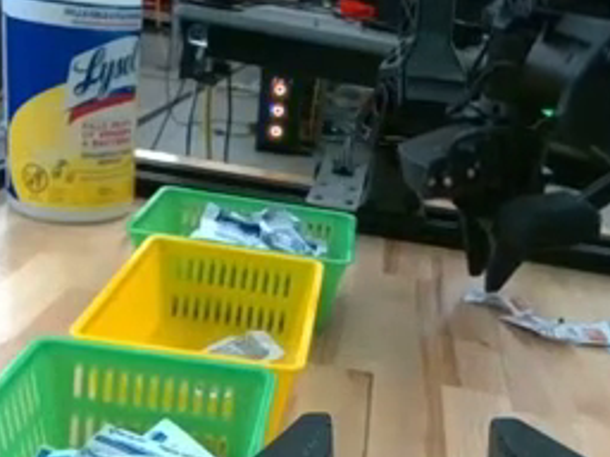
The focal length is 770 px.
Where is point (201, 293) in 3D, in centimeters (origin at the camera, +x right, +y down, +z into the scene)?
(-6.5, 4.2, 49.3)

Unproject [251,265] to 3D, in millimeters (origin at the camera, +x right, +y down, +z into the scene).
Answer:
(-33, 24, 481)

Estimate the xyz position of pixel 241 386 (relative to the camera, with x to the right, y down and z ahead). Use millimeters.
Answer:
(-28, 72, 346)

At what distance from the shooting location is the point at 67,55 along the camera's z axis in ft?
2.027

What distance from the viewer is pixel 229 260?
0.482m

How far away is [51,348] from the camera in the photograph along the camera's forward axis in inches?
13.25

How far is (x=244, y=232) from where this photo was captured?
0.581 m

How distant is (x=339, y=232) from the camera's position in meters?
0.582

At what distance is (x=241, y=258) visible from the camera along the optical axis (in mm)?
480

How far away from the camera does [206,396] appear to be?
35.2cm

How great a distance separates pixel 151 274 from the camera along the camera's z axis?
46.4 centimetres

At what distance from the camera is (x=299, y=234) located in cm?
59.2
